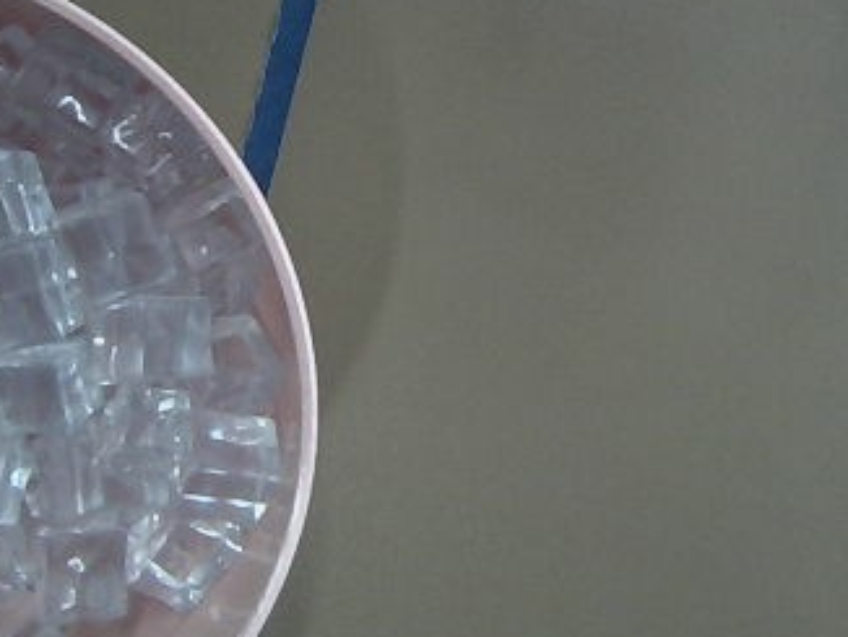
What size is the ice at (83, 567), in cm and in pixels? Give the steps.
Actual size ≈ 2.4 cm
Edge pixels: (83, 531), (83, 620)
Size in pixels = 620 − 531 = 89 px
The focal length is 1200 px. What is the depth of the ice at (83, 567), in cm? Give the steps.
Distance from the camera = focal length × actual size ÷ size in pixels = 1200 × 2.4 ÷ 89 = 32.4 cm
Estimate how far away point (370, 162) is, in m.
0.354
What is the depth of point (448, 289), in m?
0.359
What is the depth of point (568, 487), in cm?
36.6
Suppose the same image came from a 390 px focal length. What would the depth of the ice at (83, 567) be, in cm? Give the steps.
Distance from the camera = focal length × actual size ÷ size in pixels = 390 × 2.4 ÷ 89 = 10.5 cm
